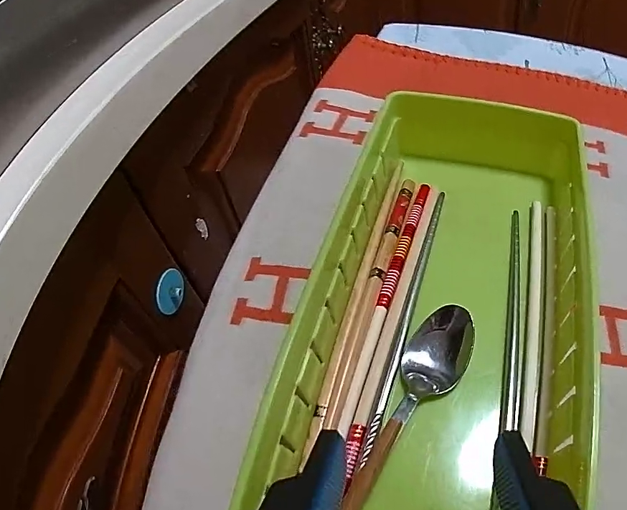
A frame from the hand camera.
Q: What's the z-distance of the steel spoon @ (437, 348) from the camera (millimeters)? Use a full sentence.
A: Along the camera's viewing axis, the steel spoon @ (437, 348) is 180 millimeters out.
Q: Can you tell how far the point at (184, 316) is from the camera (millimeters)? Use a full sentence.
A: The point at (184, 316) lies at roughly 367 millimeters from the camera.
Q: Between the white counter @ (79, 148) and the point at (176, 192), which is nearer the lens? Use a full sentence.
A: When the point at (176, 192) and the white counter @ (79, 148) are compared by distance to the camera, the closer is the white counter @ (79, 148).
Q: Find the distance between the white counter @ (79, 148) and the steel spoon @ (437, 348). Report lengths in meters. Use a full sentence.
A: A string stretched from the white counter @ (79, 148) to the steel spoon @ (437, 348) would measure 0.212 meters.
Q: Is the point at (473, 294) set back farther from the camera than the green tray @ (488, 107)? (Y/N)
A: N
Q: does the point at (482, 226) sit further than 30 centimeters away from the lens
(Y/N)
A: N
